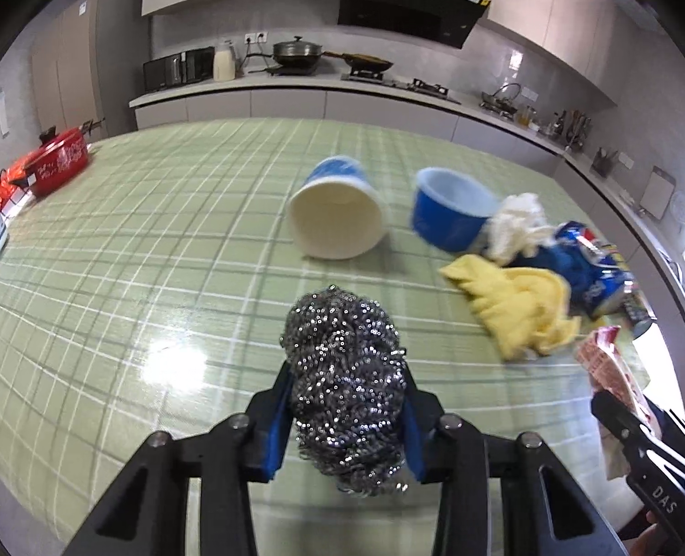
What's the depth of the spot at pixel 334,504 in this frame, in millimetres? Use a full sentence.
From where the picture was taken, the spot at pixel 334,504 is about 105 millimetres away.
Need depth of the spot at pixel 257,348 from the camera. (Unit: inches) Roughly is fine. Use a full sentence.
Measured from the camera, the spot at pixel 257,348 is 6 inches away.
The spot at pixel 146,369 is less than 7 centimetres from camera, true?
No.
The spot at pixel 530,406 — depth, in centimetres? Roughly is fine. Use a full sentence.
The camera is separated from the spot at pixel 530,406 by 15 centimetres.
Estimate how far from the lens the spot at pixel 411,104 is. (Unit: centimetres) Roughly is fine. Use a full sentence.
The distance between the lens and the spot at pixel 411,104 is 130 centimetres.
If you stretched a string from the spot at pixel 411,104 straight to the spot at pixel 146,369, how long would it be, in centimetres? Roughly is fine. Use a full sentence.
The spot at pixel 411,104 and the spot at pixel 146,369 are 163 centimetres apart.
